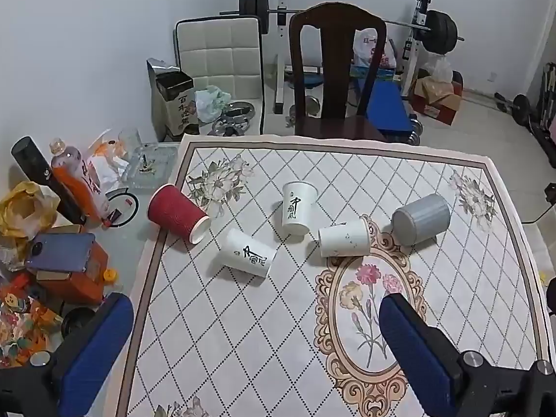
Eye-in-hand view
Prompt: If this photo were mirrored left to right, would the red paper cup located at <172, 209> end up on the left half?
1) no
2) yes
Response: 1

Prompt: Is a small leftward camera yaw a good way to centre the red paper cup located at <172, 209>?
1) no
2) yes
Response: 2

